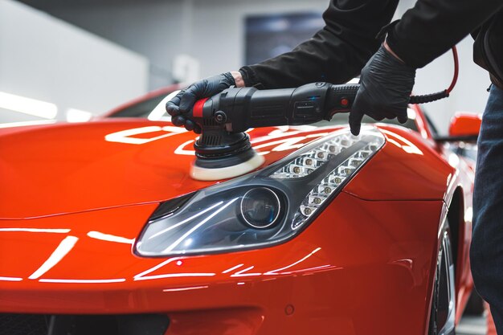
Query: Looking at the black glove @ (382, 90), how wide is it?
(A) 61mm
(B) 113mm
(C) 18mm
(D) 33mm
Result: B
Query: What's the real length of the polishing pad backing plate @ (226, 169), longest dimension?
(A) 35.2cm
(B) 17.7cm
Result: B
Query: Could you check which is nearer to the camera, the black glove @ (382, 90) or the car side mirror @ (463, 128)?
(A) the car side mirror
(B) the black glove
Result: B
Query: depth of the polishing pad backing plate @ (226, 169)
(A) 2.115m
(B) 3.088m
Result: A
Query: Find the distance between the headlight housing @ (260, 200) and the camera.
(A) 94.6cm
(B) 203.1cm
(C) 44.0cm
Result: B
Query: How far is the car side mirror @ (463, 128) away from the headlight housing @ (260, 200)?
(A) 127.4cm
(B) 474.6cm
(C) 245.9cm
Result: A
